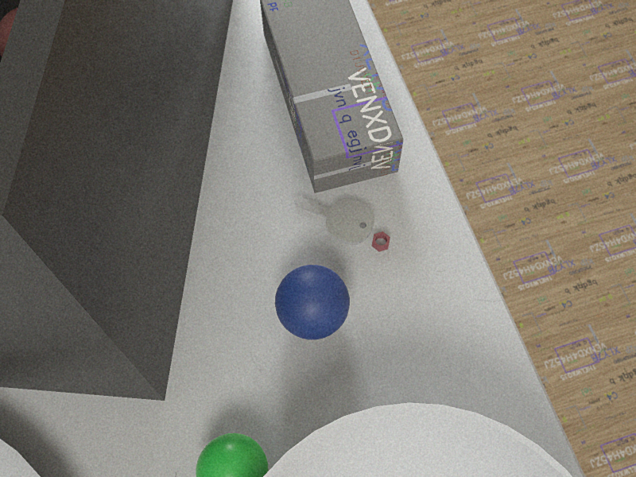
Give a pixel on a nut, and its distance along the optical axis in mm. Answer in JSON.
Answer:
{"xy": [381, 236], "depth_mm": 436}

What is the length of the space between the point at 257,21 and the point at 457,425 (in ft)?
0.989

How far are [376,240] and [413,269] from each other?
2.7 centimetres

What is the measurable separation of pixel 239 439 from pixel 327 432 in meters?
0.057

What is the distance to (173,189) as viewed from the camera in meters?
0.386

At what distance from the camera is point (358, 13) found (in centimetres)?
50.8

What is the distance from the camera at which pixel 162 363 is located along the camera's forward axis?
0.389 m

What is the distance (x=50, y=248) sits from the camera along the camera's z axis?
0.767ft

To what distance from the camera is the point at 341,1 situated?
1.522ft

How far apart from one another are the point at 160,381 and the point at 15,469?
79mm

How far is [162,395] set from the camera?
39.4 centimetres

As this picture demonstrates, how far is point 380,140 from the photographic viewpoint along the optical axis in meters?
0.422

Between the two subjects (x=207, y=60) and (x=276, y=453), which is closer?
(x=276, y=453)

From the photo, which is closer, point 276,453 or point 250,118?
point 276,453

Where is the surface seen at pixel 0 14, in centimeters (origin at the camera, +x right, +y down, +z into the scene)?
(-21.3, -15.0, 50.8)

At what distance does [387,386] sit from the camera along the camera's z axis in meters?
0.402

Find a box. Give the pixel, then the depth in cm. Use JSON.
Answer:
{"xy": [331, 91], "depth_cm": 43.6}

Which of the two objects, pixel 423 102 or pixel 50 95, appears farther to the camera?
pixel 423 102

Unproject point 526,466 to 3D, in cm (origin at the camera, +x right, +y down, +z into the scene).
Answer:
(9.3, 10.2, 33.7)
